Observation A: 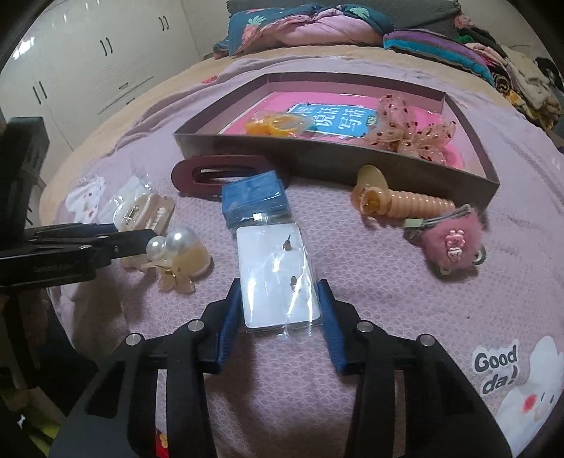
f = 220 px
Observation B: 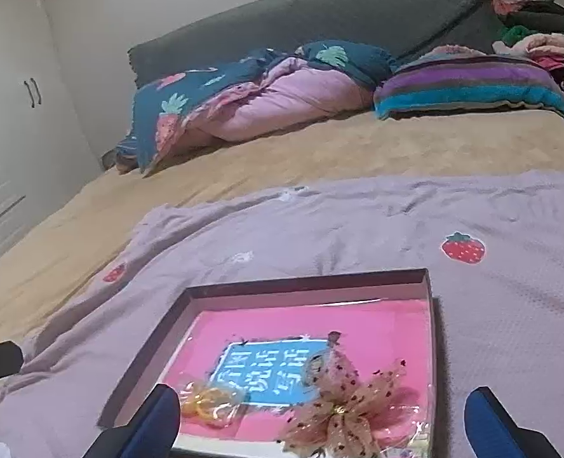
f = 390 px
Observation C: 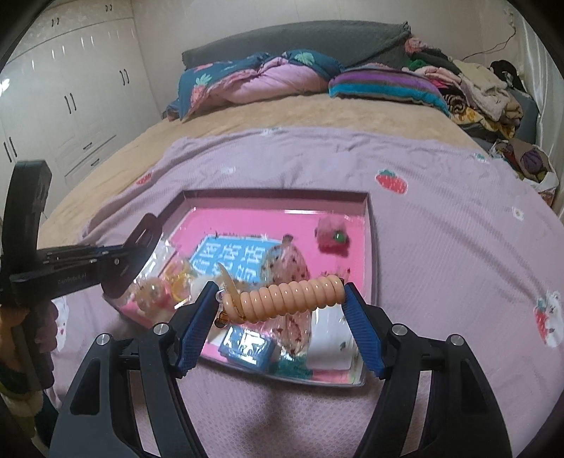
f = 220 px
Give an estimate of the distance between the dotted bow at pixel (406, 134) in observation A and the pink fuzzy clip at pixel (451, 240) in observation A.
111 millimeters

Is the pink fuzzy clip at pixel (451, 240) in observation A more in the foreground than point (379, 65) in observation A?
yes

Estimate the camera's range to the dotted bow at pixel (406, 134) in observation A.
153 millimeters

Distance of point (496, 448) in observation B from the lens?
78 millimeters

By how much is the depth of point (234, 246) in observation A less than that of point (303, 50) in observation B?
1228 millimeters

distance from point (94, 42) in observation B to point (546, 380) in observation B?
3040 millimeters

